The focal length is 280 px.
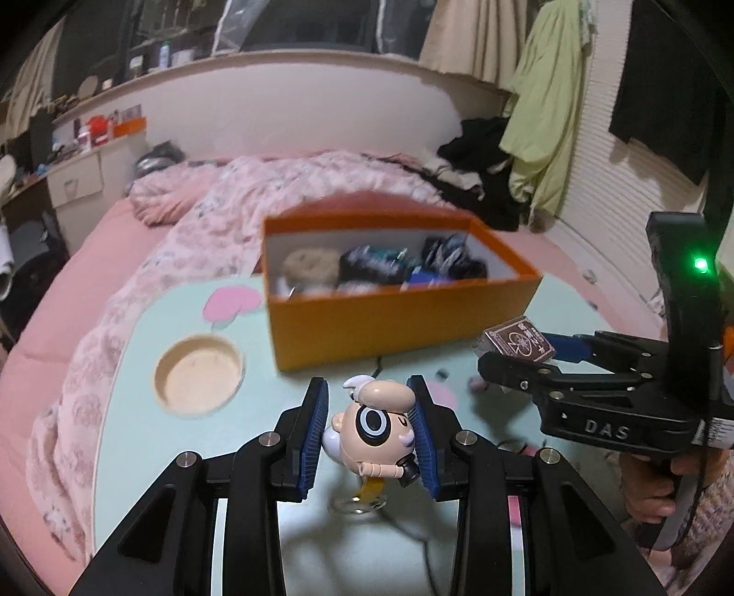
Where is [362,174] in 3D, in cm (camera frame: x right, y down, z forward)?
(-0.7, -28.6, 54.1)

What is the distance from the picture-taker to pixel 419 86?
100.3 cm

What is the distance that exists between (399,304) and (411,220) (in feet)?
0.461

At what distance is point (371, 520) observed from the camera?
0.413 feet

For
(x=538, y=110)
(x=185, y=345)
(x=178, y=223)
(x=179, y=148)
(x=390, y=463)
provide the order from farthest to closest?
(x=179, y=148) → (x=538, y=110) → (x=178, y=223) → (x=185, y=345) → (x=390, y=463)

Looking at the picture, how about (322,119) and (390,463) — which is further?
(322,119)

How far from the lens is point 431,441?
0.247 feet

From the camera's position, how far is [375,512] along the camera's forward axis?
0.130 meters

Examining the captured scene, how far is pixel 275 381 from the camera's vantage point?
0.189m

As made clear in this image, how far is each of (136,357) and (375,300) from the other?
0.205m

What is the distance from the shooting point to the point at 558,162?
77.1 cm

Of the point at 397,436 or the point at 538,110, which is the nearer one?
the point at 397,436

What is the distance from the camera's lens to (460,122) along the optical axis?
1.148m

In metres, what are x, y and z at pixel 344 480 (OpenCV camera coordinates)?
(-0.012, 0.098, 0.143)

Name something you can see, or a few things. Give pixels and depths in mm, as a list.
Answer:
- small cartoon figure keychain (374, 424): 93 mm
- orange box (395, 317): 186 mm
- card box (516, 342): 172 mm
- quilt (220, 216): 577 mm

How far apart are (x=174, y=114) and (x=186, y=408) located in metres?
1.413

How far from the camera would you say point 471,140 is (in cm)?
105.1

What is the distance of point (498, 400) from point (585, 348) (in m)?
0.080
